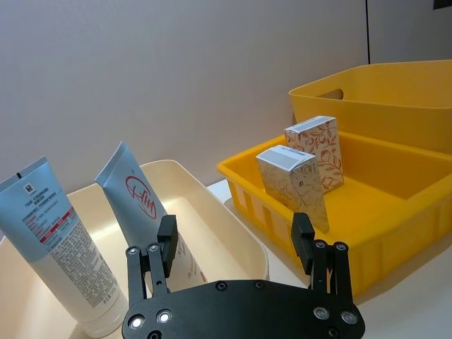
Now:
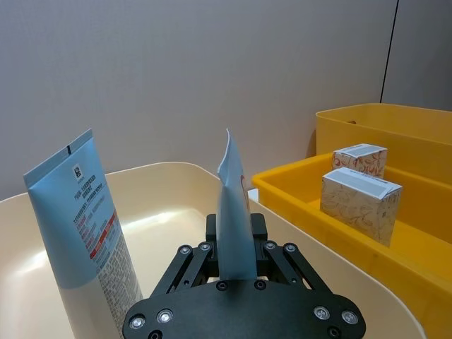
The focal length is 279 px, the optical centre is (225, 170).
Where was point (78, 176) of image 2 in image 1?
[29, 191]
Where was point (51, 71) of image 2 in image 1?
[44, 110]
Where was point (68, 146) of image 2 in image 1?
[18, 173]
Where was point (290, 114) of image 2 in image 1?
[264, 97]
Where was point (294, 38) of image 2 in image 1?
[250, 27]
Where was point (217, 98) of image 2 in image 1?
[186, 99]
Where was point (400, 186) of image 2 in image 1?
[313, 156]
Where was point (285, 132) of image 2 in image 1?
[263, 115]
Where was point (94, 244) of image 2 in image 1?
[44, 233]
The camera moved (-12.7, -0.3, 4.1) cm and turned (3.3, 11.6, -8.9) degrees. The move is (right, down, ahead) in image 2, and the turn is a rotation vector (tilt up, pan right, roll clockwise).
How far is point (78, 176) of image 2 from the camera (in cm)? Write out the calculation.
Match in image 1: (29, 191)
Lens distortion: small
With the camera's turn undone = (29, 191) rotated by (-3.3, -11.6, 8.9) degrees = (-74, 171)
Parallax in x = -74 − 78 = -152 px
Pixels from centre = -74 − 225 = -299 px
Depth = (focal length × move right − pixels from centre × move ahead) / parallax = (279 × (-12.7) − (-299) × 4.1) / (-152) = (-3543.3 − (-1225.9)) / (-152) = -2317.4 / (-152) = 15.2 cm
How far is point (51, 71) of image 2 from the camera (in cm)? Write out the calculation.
Match in image 1: (44, 110)
Lens distortion: small
With the camera's turn undone = (44, 110) rotated by (-3.3, -11.6, 8.9) degrees = (-33, 82)
Parallax in x = -33 − 51 = -84 px
Pixels from centre = -33 − 225 = -258 px
Depth = (focal length × move right − pixels from centre × move ahead) / parallax = (279 × (-12.7) − (-258) × 4.1) / (-84) = (-3543.3 − (-1057.8)) / (-84) = -2485.5 / (-84) = 29.6 cm
